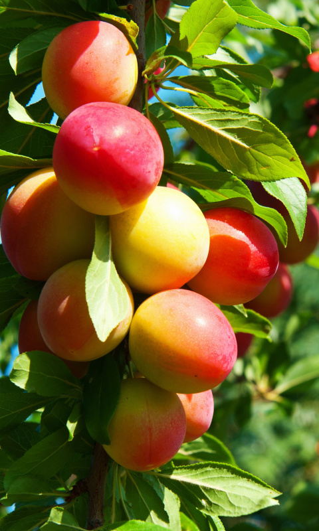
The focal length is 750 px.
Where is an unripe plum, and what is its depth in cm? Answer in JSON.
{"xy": [107, 158], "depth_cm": 25.6}
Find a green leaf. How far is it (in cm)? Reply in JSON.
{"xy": [242, 143], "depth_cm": 28.7}
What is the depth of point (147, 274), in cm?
27.6
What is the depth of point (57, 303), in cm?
26.7
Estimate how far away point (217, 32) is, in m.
0.295
